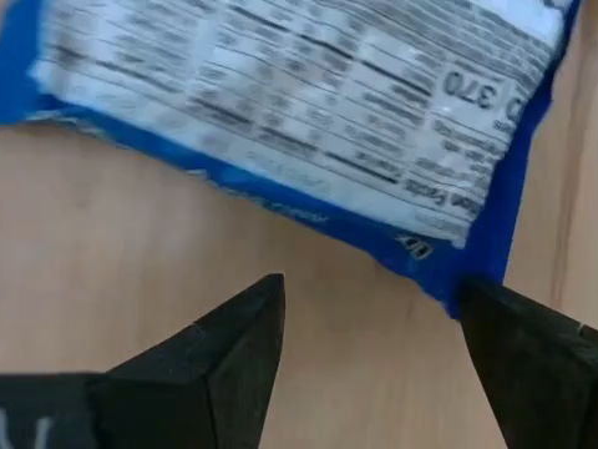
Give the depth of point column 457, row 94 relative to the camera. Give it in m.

0.088

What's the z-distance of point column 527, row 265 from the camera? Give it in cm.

12.0

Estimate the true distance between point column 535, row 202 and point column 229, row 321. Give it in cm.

10.0

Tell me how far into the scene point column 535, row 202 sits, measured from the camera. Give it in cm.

12.1

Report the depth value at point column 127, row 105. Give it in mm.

86

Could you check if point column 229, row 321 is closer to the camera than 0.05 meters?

nope

